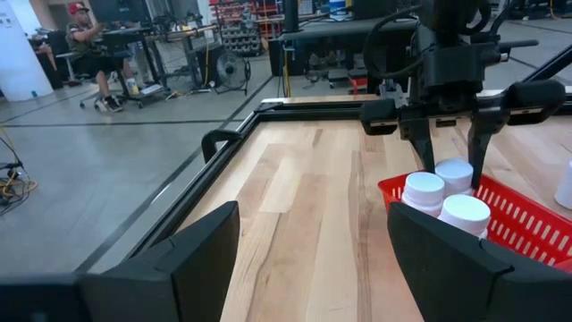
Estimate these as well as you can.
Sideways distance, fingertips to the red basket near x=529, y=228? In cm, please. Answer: right by 21.2 centimeters
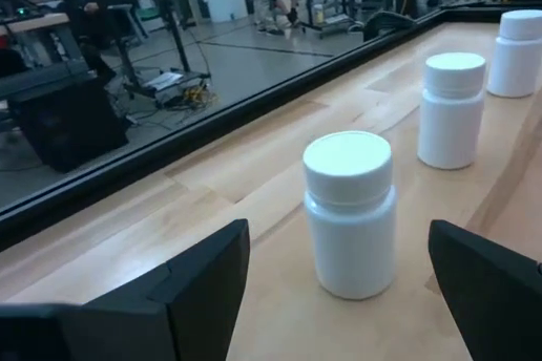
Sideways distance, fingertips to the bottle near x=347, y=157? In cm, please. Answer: right by 0.4 centimeters
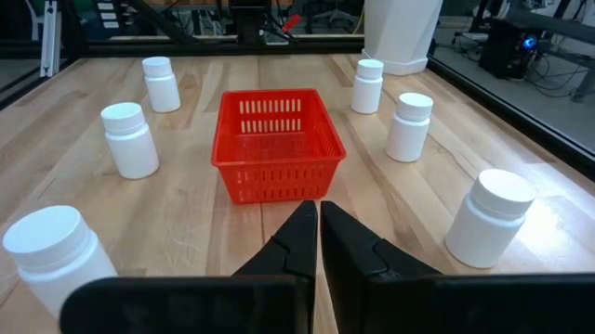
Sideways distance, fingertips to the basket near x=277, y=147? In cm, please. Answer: left by 3.3 centimeters
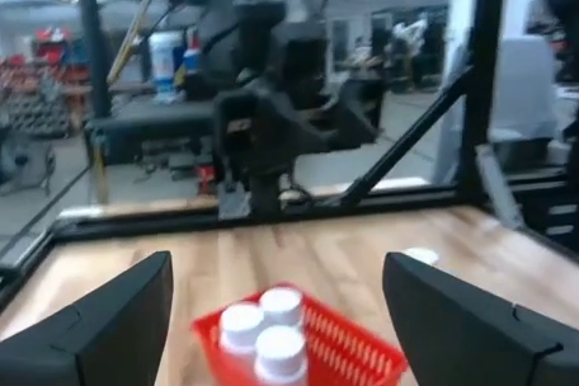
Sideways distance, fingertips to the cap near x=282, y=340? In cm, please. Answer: right by 1.9 centimeters
